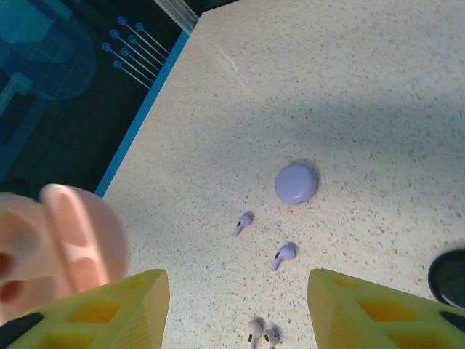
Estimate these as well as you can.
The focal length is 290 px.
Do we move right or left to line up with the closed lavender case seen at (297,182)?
Right.
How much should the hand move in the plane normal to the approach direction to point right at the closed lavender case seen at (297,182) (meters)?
Right 0.069 meters and down 0.073 meters.
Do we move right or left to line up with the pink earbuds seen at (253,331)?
Right.
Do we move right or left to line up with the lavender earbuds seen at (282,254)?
Right.
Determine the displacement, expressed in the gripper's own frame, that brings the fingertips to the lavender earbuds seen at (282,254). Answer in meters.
Right 0.050 meters, down 0.135 meters and forward 0.166 meters.
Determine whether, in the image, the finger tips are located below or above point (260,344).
Above.
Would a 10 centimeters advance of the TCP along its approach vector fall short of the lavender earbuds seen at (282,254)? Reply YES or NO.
YES.
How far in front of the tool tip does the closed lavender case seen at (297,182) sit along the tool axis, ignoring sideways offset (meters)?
0.214 meters.
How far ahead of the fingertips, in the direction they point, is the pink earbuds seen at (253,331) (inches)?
4.9 inches.
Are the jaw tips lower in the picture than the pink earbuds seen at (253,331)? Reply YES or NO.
NO.
